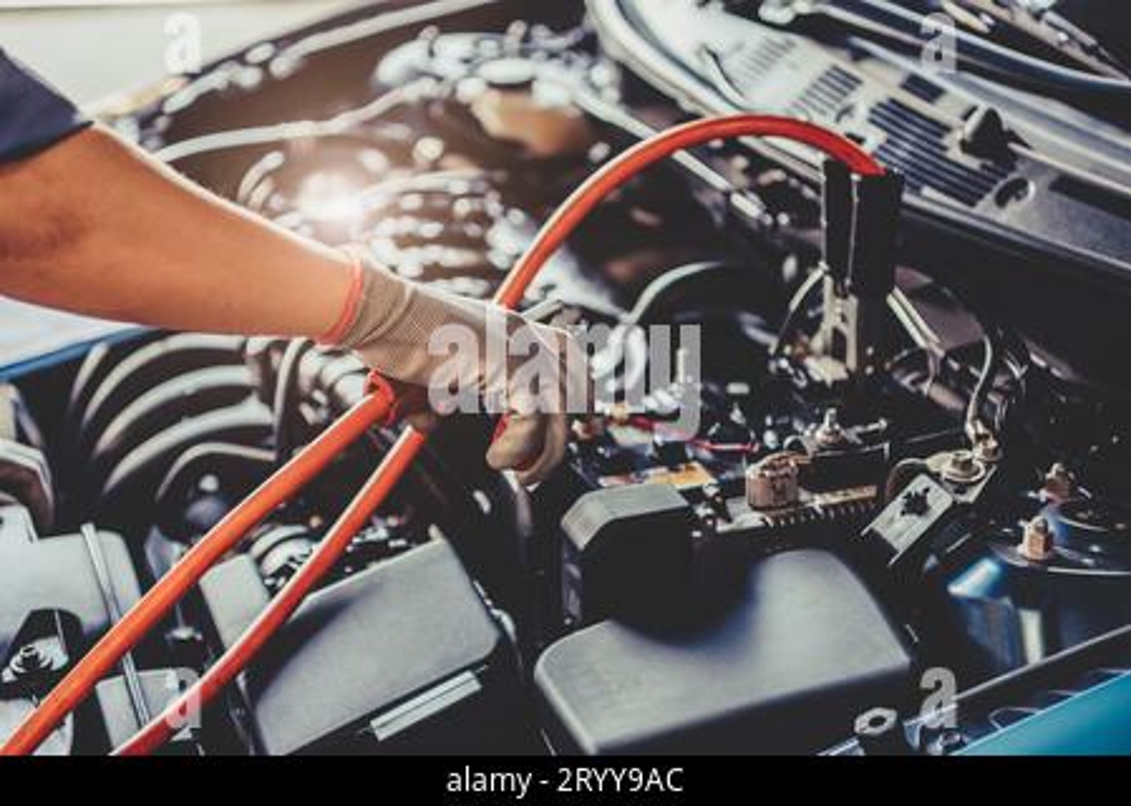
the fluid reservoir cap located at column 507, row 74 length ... 0.06 m.
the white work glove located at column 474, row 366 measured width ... 0.09 m.
